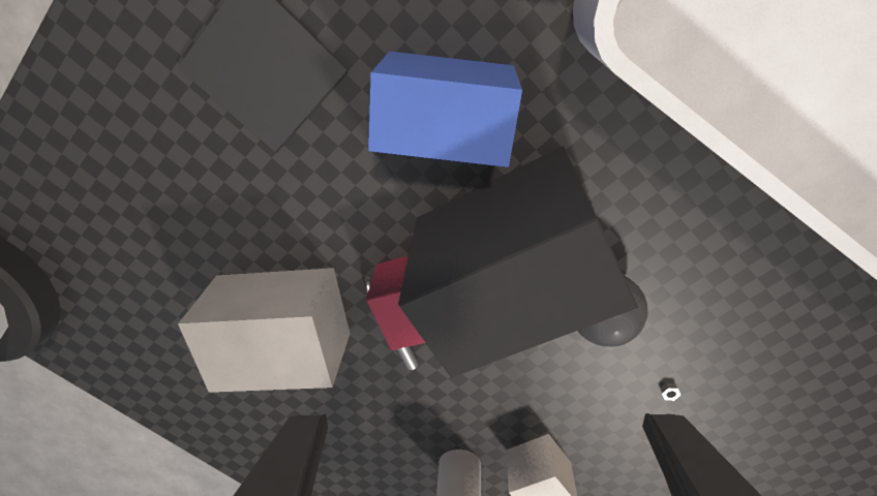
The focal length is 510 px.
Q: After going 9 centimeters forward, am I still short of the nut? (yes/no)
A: Yes.
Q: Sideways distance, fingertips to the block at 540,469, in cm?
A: Roughly 5.5 centimeters right.
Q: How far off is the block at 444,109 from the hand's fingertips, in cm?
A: It's 12.1 centimeters.
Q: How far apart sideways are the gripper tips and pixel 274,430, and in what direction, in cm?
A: 12.9 centimeters left.
